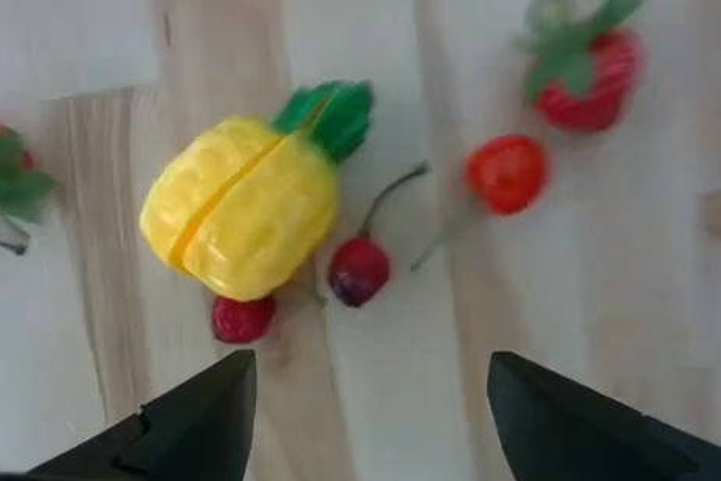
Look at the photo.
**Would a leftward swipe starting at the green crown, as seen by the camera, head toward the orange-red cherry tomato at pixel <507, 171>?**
no

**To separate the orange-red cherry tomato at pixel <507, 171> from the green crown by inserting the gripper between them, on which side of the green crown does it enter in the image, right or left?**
right

